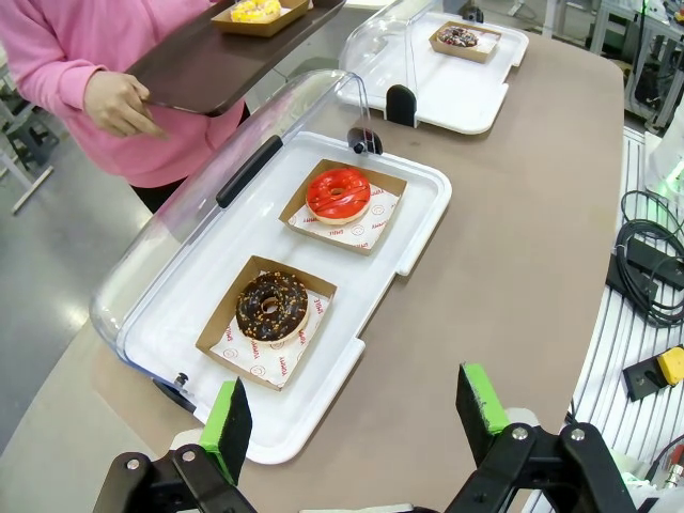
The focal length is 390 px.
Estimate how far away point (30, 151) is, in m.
2.391
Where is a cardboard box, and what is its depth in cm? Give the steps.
Location: (326, 232)
Endpoints: (298, 189), (390, 219)
Size in pixels = √((390 - 298)² + (219 - 189)²) = 97 px
Physical size ≈ 14.3 cm
Depth = focal length · physical size / size in pixels = 390 · 14.3 / 97 = 57.5 cm
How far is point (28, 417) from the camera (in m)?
1.343
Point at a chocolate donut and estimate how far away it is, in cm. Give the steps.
Location: (271, 310)
Endpoints: (236, 307), (307, 307)
Size in pixels = 307 - 236 = 71 px
Physical size ≈ 8.9 cm
Depth = focal length · physical size / size in pixels = 390 · 8.9 / 71 = 48.9 cm
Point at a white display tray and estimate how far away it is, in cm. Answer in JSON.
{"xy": [160, 331], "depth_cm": 49.6}
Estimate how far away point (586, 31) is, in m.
2.264
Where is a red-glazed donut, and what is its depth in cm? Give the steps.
Location: (338, 197)
Endpoints: (307, 196), (369, 196)
Size in pixels = 369 - 307 = 62 px
Physical size ≈ 8.7 cm
Depth = focal length · physical size / size in pixels = 390 · 8.7 / 62 = 54.7 cm
